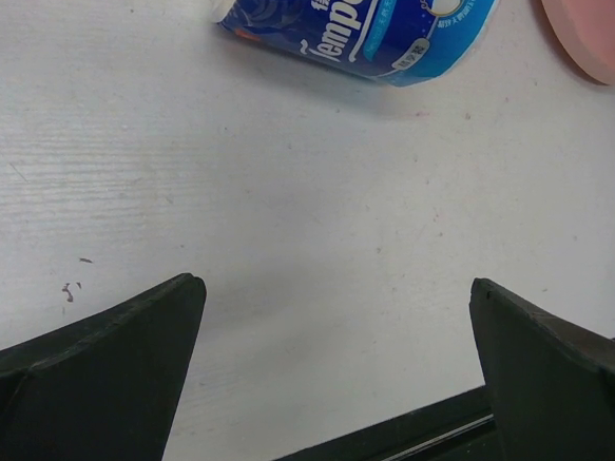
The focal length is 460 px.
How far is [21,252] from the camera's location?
21.3 cm

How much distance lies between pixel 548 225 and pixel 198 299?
0.302 meters

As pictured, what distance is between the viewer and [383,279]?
0.286 meters

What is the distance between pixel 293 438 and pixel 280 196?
0.450 feet

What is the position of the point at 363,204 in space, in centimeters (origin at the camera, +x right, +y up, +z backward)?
(3.5, 1.6, -28.2)

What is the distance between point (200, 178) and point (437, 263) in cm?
16.2

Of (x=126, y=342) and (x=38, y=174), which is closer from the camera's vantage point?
(x=126, y=342)

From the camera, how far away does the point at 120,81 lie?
0.231m

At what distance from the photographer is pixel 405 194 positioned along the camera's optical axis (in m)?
0.295

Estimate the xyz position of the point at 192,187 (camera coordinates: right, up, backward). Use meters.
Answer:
(-0.059, 0.022, -0.243)

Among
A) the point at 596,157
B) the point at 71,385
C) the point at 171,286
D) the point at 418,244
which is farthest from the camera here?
the point at 596,157

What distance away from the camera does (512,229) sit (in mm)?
332

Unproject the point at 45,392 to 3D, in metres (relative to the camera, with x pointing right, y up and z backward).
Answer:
(-0.043, -0.027, -0.078)

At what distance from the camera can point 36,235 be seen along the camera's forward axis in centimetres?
21.5

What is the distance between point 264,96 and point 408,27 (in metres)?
0.092

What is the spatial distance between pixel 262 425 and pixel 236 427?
1.4 centimetres

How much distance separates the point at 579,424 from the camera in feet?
0.241

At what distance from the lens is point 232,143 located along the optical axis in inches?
9.91

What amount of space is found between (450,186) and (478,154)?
0.036m

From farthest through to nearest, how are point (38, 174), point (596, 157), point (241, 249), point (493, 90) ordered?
point (596, 157) → point (493, 90) → point (241, 249) → point (38, 174)

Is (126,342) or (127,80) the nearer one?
(126,342)

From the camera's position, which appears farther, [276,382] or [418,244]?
[418,244]

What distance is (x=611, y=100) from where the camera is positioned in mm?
387
